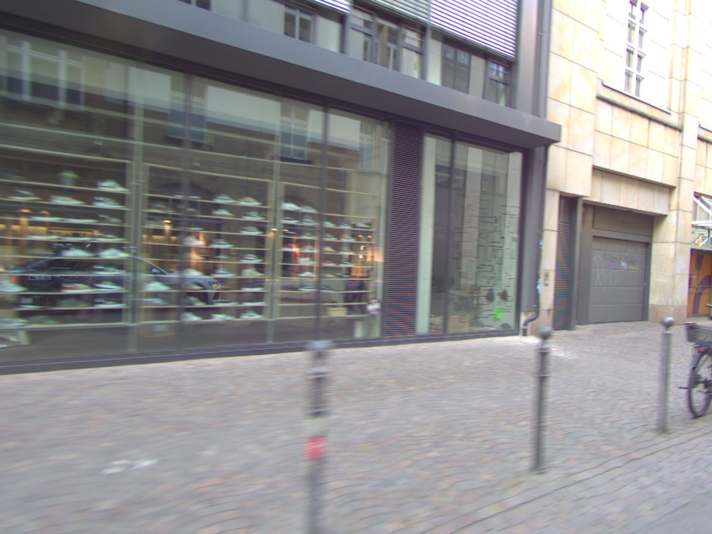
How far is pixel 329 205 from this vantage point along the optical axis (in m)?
15.1

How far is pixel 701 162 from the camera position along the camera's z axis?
1416 centimetres

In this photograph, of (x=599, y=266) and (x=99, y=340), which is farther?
(x=599, y=266)

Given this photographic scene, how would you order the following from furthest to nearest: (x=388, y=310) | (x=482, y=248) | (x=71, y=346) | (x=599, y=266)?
(x=599, y=266) > (x=482, y=248) > (x=388, y=310) > (x=71, y=346)

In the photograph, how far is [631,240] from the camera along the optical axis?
13.5m

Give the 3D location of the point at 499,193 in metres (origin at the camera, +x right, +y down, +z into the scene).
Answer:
(3.19, -1.57, 10.04)

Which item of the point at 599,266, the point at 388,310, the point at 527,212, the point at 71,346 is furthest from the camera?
the point at 599,266

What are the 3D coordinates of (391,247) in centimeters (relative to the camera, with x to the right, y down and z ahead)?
(61, -31, 773)

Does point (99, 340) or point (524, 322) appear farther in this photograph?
point (524, 322)

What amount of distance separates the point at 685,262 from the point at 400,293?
44.5ft

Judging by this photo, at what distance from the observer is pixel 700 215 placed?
14.6m

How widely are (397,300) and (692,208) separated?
11.8m

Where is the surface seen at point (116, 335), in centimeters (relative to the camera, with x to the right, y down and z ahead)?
(-317, 87, 594)

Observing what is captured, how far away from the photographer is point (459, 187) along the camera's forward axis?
11.1 m

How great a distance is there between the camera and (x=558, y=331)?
10.2 m

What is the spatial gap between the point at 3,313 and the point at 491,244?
28.7 ft

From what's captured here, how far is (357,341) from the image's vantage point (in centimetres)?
756

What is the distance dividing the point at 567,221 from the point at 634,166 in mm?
2962

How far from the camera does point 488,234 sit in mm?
10351

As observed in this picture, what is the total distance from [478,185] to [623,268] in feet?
19.6

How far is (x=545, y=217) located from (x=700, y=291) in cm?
1112

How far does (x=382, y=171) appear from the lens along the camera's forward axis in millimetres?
7762

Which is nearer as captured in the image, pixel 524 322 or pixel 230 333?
pixel 230 333
